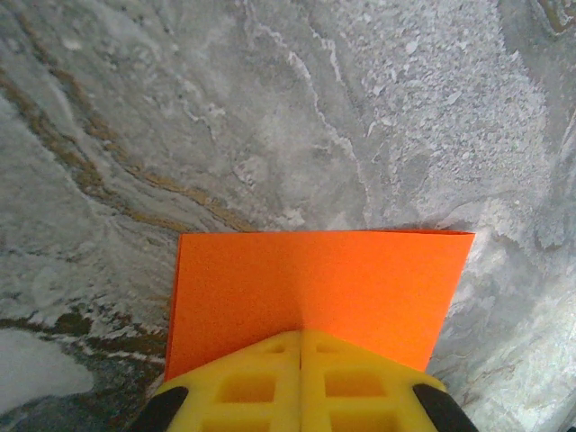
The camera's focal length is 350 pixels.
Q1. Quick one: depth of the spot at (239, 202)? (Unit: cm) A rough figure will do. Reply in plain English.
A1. From the lens, the spot at (239, 202) is about 7cm away.

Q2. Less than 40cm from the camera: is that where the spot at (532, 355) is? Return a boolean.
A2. true

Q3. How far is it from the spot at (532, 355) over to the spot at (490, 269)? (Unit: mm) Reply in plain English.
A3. distance from the spot at (532, 355) to the spot at (490, 269) is roughly 122mm

